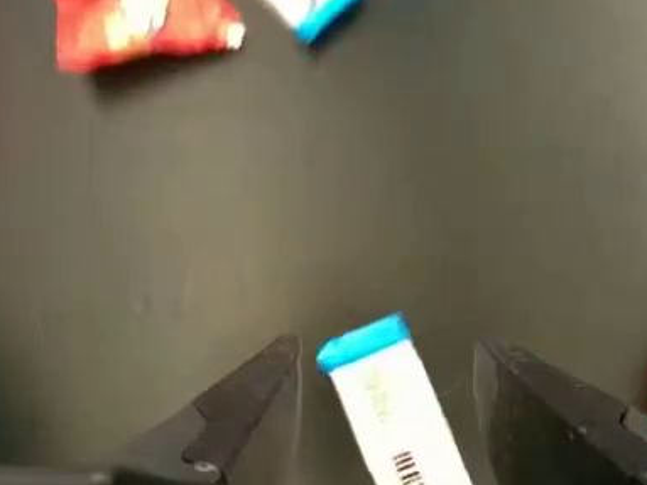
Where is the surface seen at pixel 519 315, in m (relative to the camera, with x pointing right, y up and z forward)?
(0.076, -0.028, 0.211)

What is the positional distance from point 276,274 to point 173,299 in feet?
0.134

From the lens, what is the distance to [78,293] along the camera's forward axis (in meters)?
0.210

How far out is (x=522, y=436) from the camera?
0.266ft

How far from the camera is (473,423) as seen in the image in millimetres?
204

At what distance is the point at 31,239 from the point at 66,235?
0.046 feet

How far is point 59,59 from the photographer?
0.209 meters

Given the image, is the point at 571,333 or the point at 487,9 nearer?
the point at 571,333

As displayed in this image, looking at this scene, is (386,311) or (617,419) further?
(386,311)

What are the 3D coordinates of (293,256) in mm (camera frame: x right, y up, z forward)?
(-12, -5, 214)

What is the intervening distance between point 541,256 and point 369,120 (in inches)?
3.42

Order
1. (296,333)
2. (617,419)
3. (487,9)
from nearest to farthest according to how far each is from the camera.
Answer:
(617,419) → (296,333) → (487,9)

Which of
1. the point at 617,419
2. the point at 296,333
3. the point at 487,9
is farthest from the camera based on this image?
the point at 487,9

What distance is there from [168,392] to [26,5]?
0.172 meters

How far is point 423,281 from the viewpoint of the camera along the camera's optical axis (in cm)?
21.3

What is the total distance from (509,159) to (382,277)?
0.231 feet

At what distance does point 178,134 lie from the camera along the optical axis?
0.222m

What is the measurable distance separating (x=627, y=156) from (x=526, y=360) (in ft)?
0.551

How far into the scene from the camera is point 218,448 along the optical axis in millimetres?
61

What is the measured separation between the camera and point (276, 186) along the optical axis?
218 millimetres

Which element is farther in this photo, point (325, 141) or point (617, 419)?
point (325, 141)

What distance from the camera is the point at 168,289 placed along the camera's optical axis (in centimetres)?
21.1

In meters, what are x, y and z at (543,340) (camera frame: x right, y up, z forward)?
(0.085, -0.038, 0.209)
